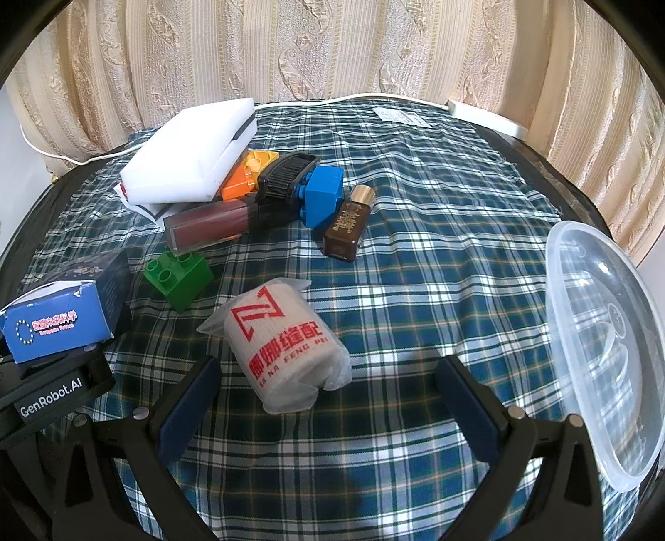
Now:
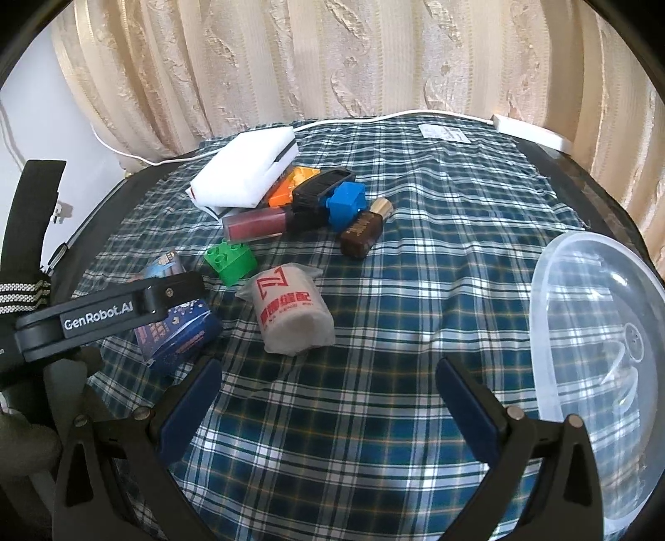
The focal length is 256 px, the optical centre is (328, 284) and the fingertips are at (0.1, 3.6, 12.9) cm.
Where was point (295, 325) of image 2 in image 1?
[307, 373]
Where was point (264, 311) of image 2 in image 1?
[255, 359]
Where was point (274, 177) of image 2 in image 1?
[231, 161]
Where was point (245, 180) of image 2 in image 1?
[199, 163]
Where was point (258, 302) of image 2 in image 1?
[240, 342]
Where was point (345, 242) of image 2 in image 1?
[331, 241]
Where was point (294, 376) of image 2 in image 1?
[306, 430]
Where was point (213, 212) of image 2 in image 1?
[147, 211]
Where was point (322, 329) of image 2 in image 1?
[339, 368]
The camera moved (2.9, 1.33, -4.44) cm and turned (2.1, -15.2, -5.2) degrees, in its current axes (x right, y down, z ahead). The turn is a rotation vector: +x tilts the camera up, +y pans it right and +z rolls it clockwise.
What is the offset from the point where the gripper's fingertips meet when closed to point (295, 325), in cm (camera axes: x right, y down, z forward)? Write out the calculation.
Match in image 1: (307, 373)
Lens distortion: small
With the camera's turn undone = (307, 373) rotated by (-2.1, 15.2, 5.2) degrees = (367, 385)
Disparity in x = 367 - 295 = 72 px
Pixels from centre = 367 - 328 = 39 px
Depth = (focal length × move right - pixels from centre × move ahead) / disparity = (256 × 2.9 - 39 × (-4.44)) / 72 = (742.4 - (-173.16)) / 72 = 915.56 / 72 = 12.7 cm
Right of the camera = (x - centre x) × depth / focal length = (295 - 328) × 12.7 / 256 = -1.6 cm
Down from the camera = (y - centre y) × depth / focal length = (325 - 284) × 12.7 / 256 = 2.0 cm
Offset = (right, down, depth) - fingertips = (-1.6, 2.0, 12.7) - (0.1, 3.6, 12.9) = (-1.7, -1.6, -0.2) cm
Between the fingers? maybe
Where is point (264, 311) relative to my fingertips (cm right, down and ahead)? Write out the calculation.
Match in image 1: (255, 359)
Lens distortion: small
With the camera's turn undone = (255, 359) rotated by (-2.1, 15.2, 5.2) degrees = (318, 362)
Disparity in x = 318 - 264 = 54 px
Pixels from centre = 318 - 328 = -10 px
Depth = (focal length × move right - pixels from centre × move ahead) / disparity = (256 × 2.9 - (-10) × (-4.44)) / 54 = (742.4 - 44.4) / 54 = 698 / 54 = 12.9 cm
Right of the camera = (x - centre x) × depth / focal length = (264 - 328) × 12.9 / 256 = -3.2 cm
Down from the camera = (y - centre y) × depth / focal length = (311 - 284) × 12.9 / 256 = 1.4 cm
Offset = (right, down, depth) - fingertips = (-3.2, 1.4, 12.9) - (0.1, 3.6, 12.9) = (-3.3, -2.2, 0.0) cm
Between the fingers? no
